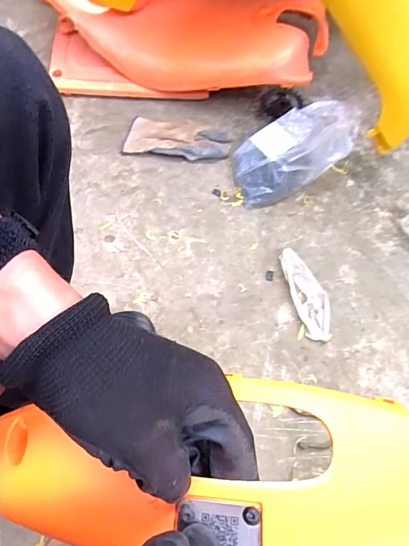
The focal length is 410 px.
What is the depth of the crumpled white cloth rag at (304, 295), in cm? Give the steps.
Edge pixels: (290, 248), (316, 341)
Physical size: about 15.9 cm
Size in the image = sqrt((316 - 290)^2 + (341 - 248)^2) = 97 px
Distance from the camera = focal length * physical size / size in the image = 410 * 15.9 / 97 = 67.2 cm
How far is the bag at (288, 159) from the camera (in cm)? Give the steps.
Edge pixels: (238, 188), (354, 110)
Physical size: about 25.0 cm
Size in the image = sqrt((354 - 238)^2 + (188 - 110)^2) = 140 px
Distance from the camera = focal length * physical size / size in the image = 410 * 25.0 / 140 = 73.2 cm
